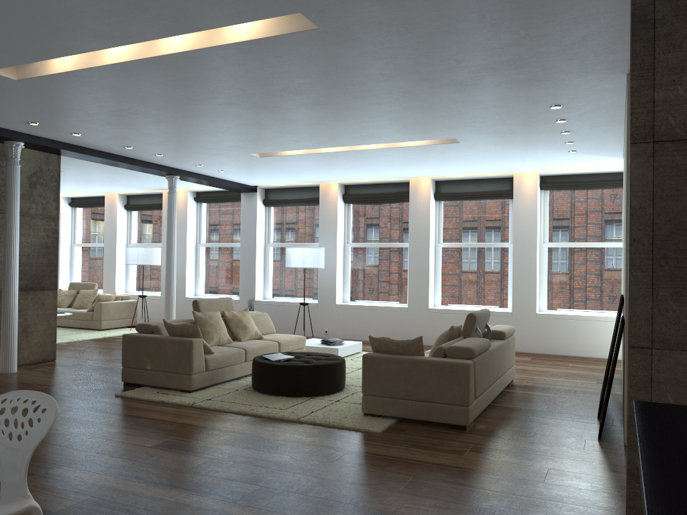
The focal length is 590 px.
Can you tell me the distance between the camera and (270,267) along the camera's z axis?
489 inches

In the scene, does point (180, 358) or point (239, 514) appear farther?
point (180, 358)

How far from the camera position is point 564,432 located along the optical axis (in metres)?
5.13

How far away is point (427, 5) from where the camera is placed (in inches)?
143

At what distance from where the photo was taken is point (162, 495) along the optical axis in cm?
358

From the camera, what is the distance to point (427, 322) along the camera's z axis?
10.6 meters

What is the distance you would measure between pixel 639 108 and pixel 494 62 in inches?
73.5

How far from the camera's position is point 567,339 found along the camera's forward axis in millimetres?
9649

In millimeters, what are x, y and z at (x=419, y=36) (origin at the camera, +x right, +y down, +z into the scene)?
(527, -1529, 4116)

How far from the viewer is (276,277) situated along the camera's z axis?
12.4 m

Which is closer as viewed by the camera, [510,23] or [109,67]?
[510,23]

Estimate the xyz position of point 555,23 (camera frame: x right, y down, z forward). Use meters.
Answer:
(1.37, -1.52, 3.85)

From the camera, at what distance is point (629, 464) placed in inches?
115

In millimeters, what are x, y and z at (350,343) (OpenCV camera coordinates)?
(111, 1354, 9347)

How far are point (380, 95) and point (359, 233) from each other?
6.17 meters

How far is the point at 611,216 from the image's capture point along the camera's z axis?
32.0 feet

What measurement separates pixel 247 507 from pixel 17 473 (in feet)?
4.46

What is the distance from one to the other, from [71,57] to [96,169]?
18.4 ft

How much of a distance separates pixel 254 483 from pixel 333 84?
10.9 ft

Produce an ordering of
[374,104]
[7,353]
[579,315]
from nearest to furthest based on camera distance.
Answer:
[374,104]
[7,353]
[579,315]

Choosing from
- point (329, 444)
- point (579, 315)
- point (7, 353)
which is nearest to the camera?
point (329, 444)

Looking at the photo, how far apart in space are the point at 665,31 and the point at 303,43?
2.36 meters
